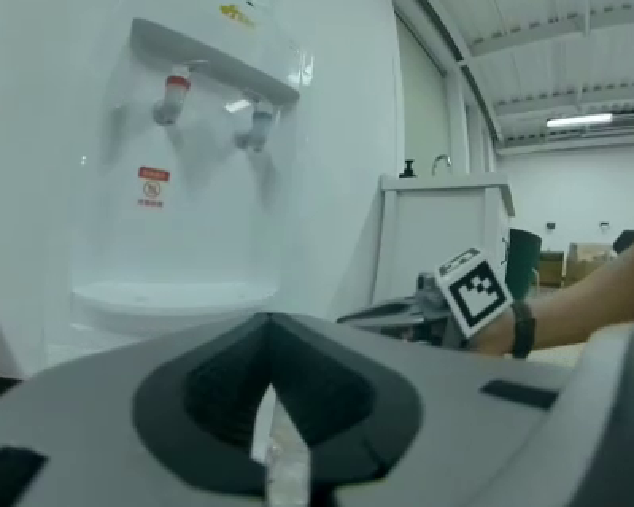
farther from camera: the surface at [471, 345] or the surface at [393, 29]?

Of the surface at [471, 345] and the surface at [393, 29], the one farther from the camera is the surface at [393, 29].

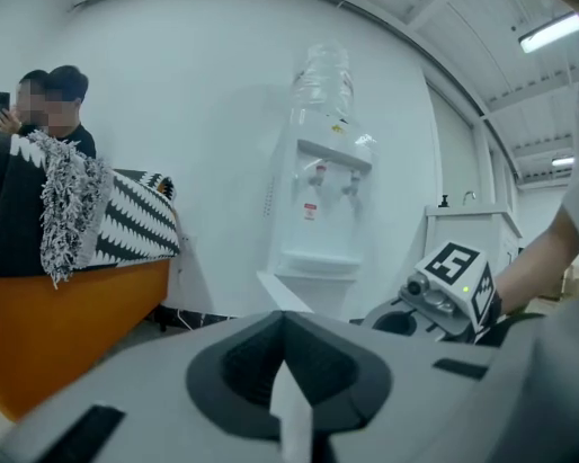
farther from camera: the surface at [254, 259] or the surface at [143, 198]?

Of the surface at [254, 259] and the surface at [143, 198], the one farther from the camera is the surface at [254, 259].

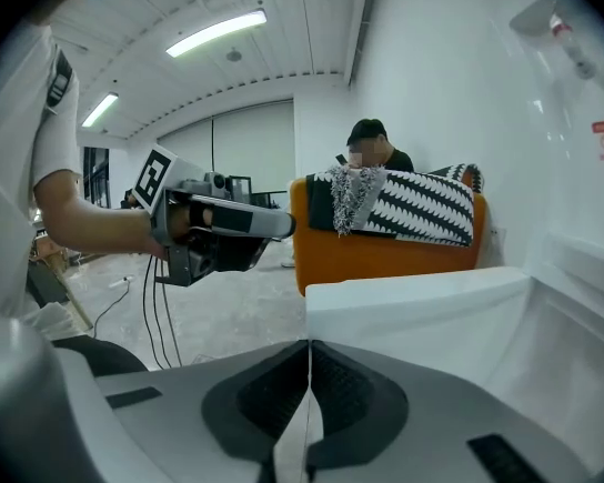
farther from camera: the surface at [368, 250] or the surface at [239, 198]?

Of the surface at [368, 250] and the surface at [239, 198], the one farther from the camera is the surface at [239, 198].

